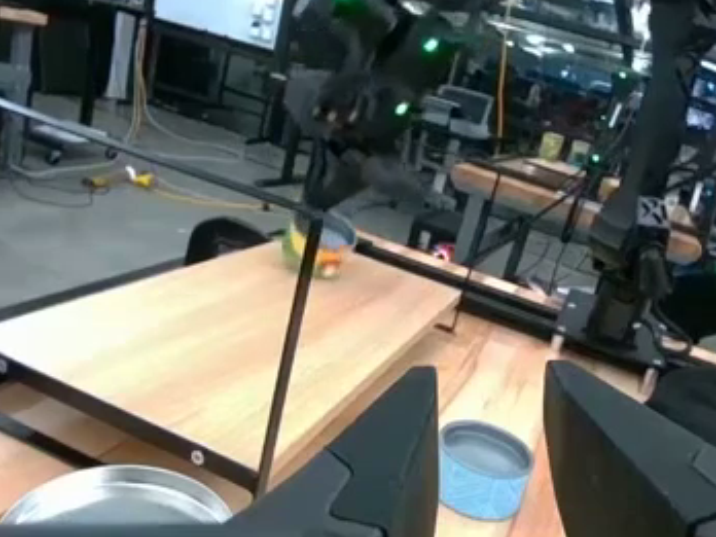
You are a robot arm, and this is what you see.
Compare the point at <13, 204> with the point at <297, 400>: which one is closer to the camera?
It looks like the point at <297, 400> is nearer.
Compare the point at <163, 60> with the point at <684, 101>: which one is closer to the camera?
It looks like the point at <684, 101> is nearer.
Compare the point at <328, 334> with the point at <62, 7>: which one is closer to the camera?
It looks like the point at <328, 334> is nearer.
The point at <394, 282> closer than 130 centimeters to the lens? Yes or no?
yes
